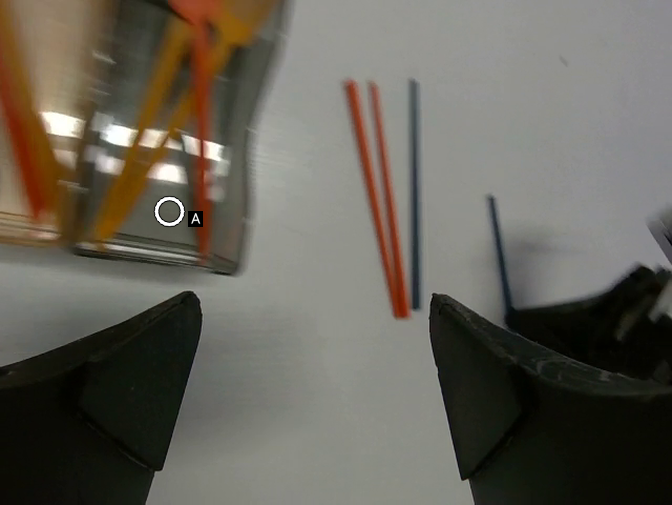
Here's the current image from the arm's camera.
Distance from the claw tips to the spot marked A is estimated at 138 millimetres.
